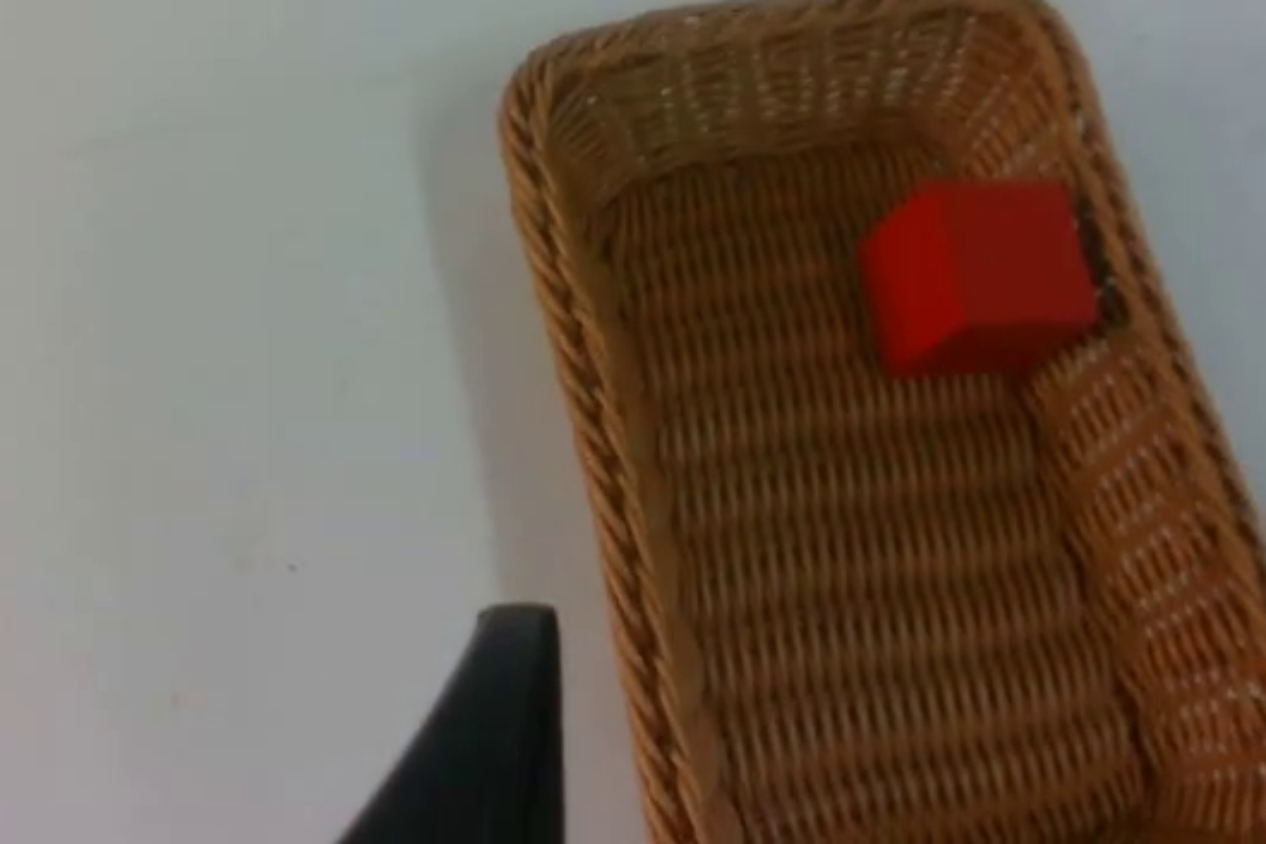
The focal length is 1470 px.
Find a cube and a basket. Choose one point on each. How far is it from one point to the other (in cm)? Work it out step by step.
Cube: pixel (977, 281), depth ~ 45.2 cm
Basket: pixel (967, 605), depth ~ 46.6 cm
Offset across the image ~ 10.2 cm
Depth offset = 46.6 - 45.2 = 1.4 cm
Straight-line distance = sqrt(offset across the image**2 + depth offset**2) = sqrt(10.2**2 + 1.4**2) = 10.3 cm
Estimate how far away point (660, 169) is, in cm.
51.5
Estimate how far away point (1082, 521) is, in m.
0.479
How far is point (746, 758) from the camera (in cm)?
43.6
